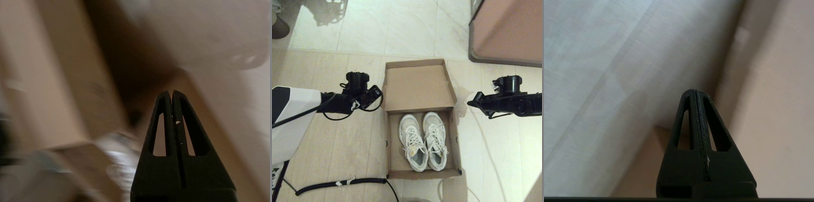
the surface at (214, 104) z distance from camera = 24.6 cm
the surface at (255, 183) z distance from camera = 29.1 cm
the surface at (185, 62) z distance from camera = 23.7 cm
